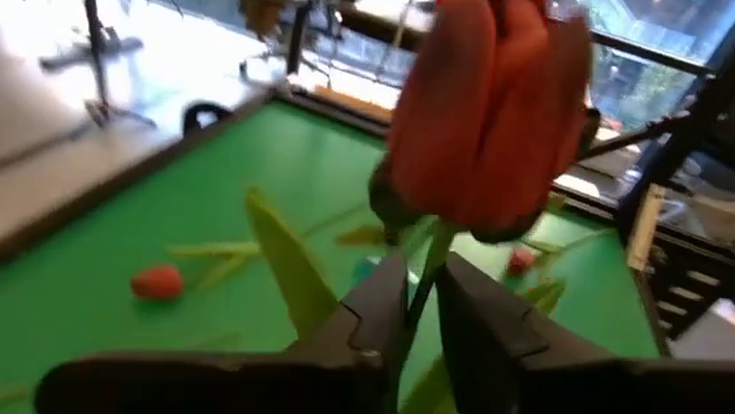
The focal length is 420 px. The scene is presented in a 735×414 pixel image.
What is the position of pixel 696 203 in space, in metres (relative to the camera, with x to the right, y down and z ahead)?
(2.044, -0.020, 2.555)

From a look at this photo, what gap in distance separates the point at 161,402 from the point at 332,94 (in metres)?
0.95

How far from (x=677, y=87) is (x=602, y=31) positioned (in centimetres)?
70.5

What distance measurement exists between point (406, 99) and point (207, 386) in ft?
0.23

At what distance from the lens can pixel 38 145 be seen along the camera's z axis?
73.22 inches

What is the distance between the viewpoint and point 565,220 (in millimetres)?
753

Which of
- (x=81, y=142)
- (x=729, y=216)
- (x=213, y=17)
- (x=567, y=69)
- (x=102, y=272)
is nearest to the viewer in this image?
(x=567, y=69)

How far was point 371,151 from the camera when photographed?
785 mm

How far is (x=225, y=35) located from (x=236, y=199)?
330.8cm

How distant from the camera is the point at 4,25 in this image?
8.588 feet

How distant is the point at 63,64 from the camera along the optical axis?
2447 millimetres

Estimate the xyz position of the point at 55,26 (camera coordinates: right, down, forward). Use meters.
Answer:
(-2.070, -1.196, 2.795)

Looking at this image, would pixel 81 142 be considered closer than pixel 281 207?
No

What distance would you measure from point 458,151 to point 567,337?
39 mm

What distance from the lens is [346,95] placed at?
955 millimetres

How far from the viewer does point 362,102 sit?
0.94 metres

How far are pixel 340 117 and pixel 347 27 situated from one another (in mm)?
408

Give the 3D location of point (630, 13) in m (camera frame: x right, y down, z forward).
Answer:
(1.884, -1.385, 2.947)

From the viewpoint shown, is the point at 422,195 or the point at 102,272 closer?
the point at 422,195

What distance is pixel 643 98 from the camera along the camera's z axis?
3185 mm

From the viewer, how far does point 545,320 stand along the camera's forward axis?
0.231 ft

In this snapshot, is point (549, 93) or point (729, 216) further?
point (729, 216)

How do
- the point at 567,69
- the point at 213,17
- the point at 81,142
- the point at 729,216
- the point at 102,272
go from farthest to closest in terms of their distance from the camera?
the point at 213,17, the point at 729,216, the point at 81,142, the point at 102,272, the point at 567,69
